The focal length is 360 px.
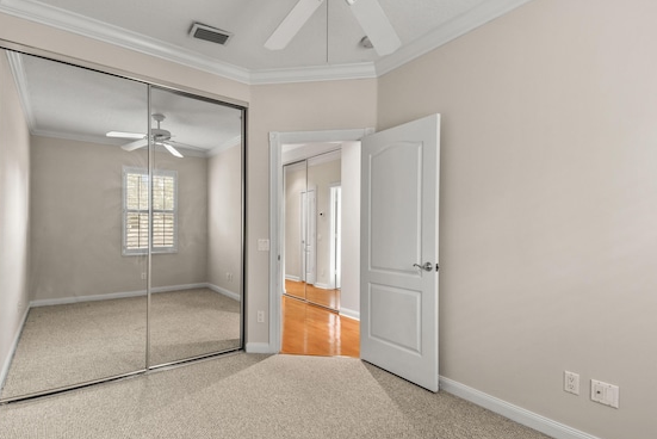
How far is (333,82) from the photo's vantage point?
3458mm

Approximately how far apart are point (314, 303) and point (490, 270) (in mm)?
3502

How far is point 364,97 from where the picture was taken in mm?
3431

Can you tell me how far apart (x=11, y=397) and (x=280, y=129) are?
9.62 ft

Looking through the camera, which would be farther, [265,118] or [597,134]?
[265,118]

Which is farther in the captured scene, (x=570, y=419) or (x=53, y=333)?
(x=53, y=333)

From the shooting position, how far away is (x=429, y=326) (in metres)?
2.73

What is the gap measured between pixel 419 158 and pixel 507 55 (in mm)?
852

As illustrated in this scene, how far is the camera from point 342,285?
5051mm

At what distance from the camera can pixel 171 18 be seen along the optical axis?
262 centimetres

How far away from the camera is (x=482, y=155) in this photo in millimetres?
2593

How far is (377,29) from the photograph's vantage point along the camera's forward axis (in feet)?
6.19

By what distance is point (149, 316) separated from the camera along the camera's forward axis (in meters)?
2.96

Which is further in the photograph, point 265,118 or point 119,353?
point 265,118

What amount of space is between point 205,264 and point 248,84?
1.77 meters

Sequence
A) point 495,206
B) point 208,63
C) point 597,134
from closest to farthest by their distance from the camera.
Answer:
point 597,134, point 495,206, point 208,63

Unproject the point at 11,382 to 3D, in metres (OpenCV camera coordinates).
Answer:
(-2.22, 1.14, 2.39)

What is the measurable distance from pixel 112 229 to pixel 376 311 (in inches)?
90.2

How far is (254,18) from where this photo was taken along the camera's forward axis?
8.69 feet

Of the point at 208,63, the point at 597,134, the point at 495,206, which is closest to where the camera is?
the point at 597,134

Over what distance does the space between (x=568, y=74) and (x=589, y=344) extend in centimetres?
153

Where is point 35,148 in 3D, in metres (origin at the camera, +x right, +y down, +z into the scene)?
(-2.11, -0.51, 2.52)

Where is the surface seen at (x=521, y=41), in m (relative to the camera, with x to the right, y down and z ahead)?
(1.23, -1.13, 2.41)
